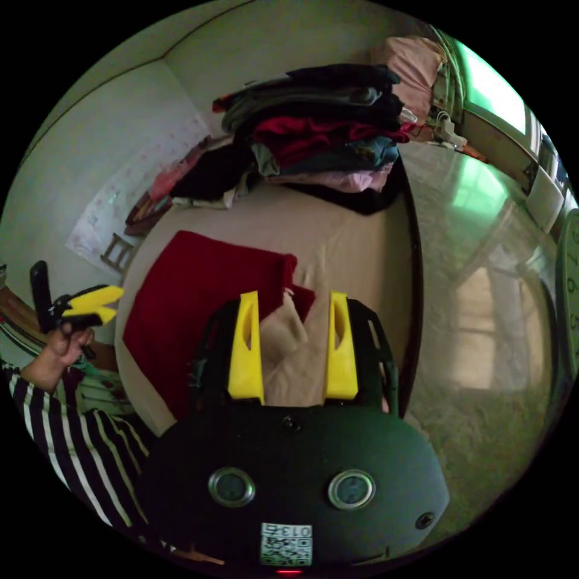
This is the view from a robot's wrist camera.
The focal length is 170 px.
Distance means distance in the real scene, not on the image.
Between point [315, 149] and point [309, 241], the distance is 7.4 inches.
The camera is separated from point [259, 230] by 15.0 inches.
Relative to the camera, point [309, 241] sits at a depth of 12.8 inches.
